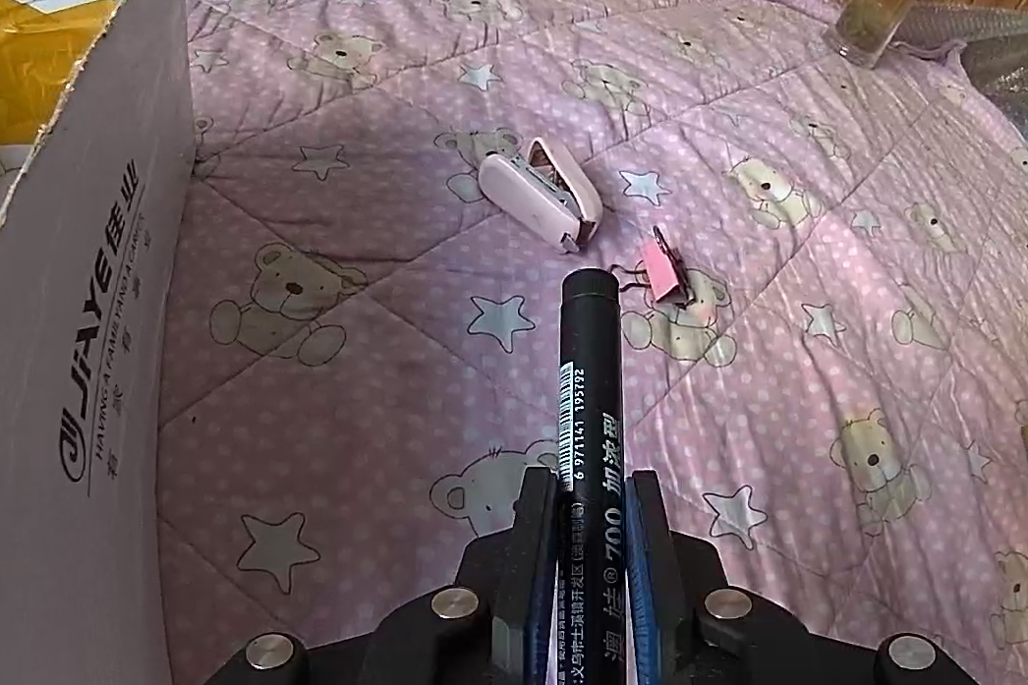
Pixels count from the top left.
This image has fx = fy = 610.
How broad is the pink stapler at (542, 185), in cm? I'd estimate 5.6cm.
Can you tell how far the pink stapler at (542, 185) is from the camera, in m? Roughly 0.279m from the viewpoint.
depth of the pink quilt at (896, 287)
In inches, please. That's 13.1in.
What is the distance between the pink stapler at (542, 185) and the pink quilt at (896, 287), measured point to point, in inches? I'd say 8.7in.
